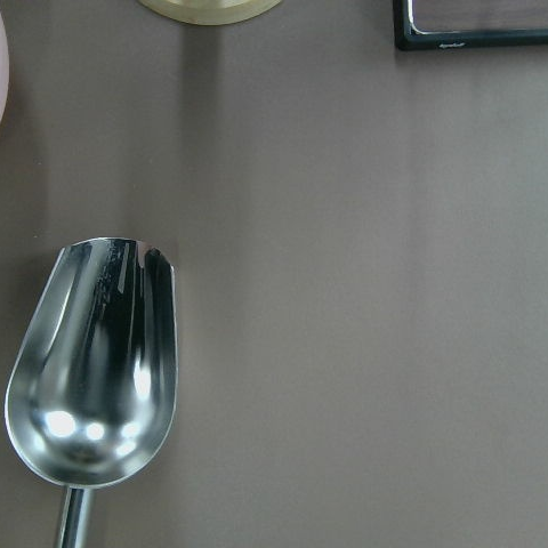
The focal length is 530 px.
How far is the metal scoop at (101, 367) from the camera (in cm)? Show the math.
Actual size: about 14.8 cm
Opposite edges: (61, 485), (144, 246)
Size in pixels = sqrt((144 - 61)^2 + (485 - 246)^2) = 253 px
Depth = focal length * actual size / size in pixels = 530 * 14.8 / 253 = 31.0 cm
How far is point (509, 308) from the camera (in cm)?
35.6
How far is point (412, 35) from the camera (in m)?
0.337
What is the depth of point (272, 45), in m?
0.346
